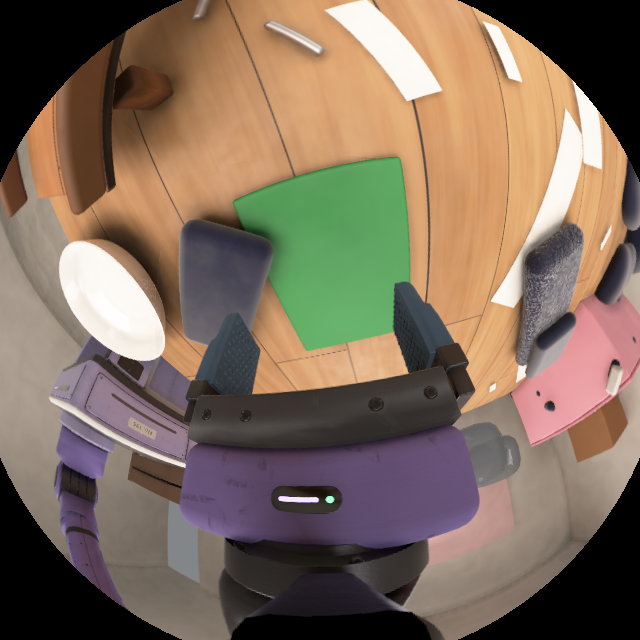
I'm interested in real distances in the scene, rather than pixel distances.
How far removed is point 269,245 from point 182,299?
13.7 cm

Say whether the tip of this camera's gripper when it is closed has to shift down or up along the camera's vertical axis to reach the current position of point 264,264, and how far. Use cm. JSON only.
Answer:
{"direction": "up", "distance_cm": 5.7}

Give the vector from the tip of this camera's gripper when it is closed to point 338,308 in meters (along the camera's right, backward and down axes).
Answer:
(0.026, -0.159, -0.016)

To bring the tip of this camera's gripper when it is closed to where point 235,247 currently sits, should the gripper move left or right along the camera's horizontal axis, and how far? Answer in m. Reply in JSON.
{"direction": "left", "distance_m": 0.081}

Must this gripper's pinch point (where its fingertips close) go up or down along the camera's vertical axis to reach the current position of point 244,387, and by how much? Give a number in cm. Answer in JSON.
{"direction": "down", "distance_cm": 3.9}

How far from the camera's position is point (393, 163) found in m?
0.159

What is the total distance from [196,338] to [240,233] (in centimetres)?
18.1

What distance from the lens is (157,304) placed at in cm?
21.8

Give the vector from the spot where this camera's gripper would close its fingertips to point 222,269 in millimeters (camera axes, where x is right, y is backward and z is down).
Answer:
(-101, -67, -53)

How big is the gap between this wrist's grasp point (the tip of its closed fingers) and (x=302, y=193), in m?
0.136

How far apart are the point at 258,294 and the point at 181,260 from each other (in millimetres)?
99

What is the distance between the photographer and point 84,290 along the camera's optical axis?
7.89 inches

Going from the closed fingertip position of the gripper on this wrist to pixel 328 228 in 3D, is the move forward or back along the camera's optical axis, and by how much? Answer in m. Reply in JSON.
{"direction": "forward", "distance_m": 0.078}

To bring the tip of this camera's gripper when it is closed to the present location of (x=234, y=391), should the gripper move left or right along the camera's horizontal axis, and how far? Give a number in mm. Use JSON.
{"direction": "left", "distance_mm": 46}

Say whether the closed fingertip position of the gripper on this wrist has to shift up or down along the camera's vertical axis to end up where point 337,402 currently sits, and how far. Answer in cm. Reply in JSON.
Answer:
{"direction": "down", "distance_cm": 2.5}

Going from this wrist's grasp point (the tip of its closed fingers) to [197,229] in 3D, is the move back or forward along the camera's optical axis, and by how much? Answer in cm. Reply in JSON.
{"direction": "forward", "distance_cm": 3.9}

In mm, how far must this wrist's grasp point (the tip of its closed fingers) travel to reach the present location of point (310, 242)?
124

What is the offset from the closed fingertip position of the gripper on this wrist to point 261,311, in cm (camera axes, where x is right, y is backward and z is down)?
(-8.5, -16.6, -1.3)

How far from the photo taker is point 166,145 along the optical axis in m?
0.124

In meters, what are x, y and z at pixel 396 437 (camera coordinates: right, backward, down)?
(0.022, -0.051, 0.034)
